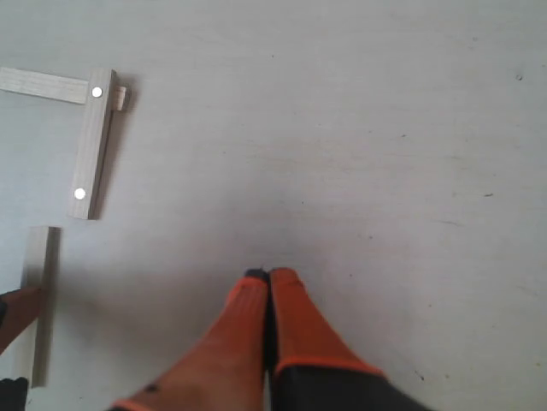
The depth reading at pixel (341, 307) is 10.5 inches.
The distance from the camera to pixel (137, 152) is 12.2 inches.
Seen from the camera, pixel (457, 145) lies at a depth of 10.6 inches.
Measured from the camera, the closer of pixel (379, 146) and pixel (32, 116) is pixel (379, 146).
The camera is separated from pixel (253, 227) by 11.2 inches.
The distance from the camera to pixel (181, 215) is 11.6 inches.
